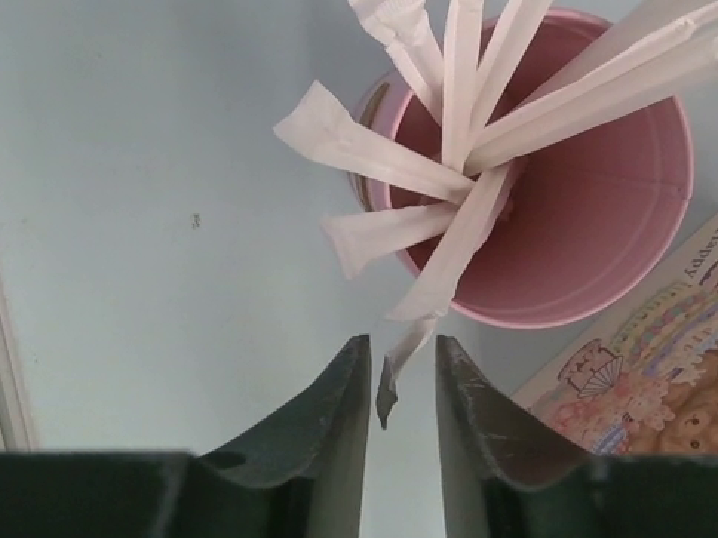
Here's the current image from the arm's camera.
Which one's nearer, the spot at pixel (353, 400) or the spot at pixel (585, 354)?
spot at pixel (353, 400)
When you look at this photo, can you tell me which of the two, the spot at pixel (223, 131) or the spot at pixel (641, 429), is positioned farther away from the camera that took it?
spot at pixel (223, 131)
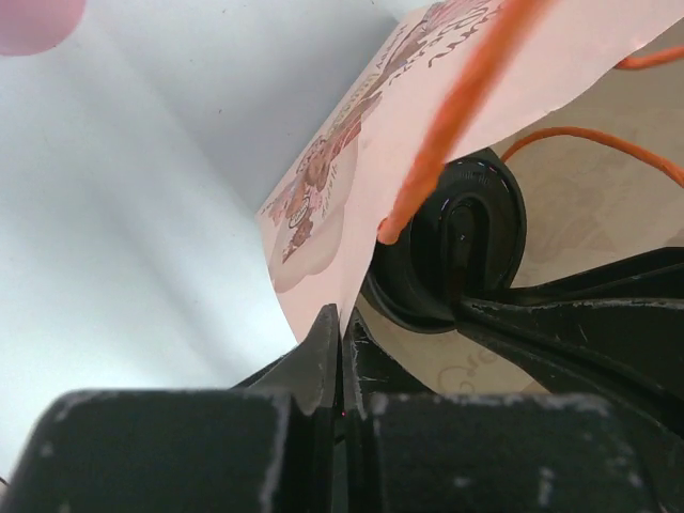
Which one's nearer, the spot at pixel (609, 280) or the spot at pixel (533, 173)?
spot at pixel (609, 280)
When you look at this photo, can you tell me which of the two, the spot at pixel (270, 305) or the spot at pixel (589, 362), is positioned farther away from the camera that took it?
spot at pixel (270, 305)
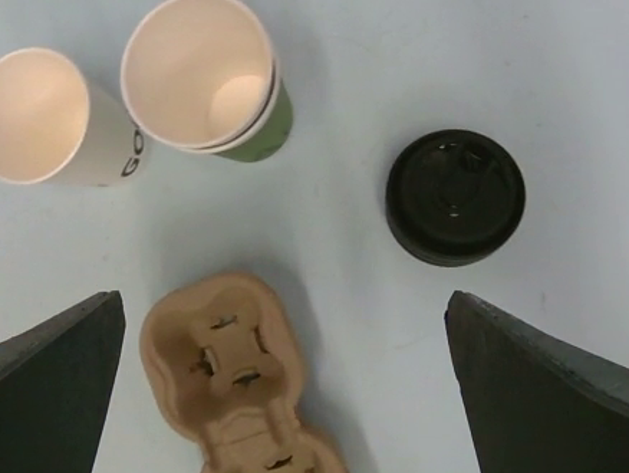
Which one's nearer, the spot at pixel (269, 416) or the spot at pixel (517, 456)?
spot at pixel (517, 456)
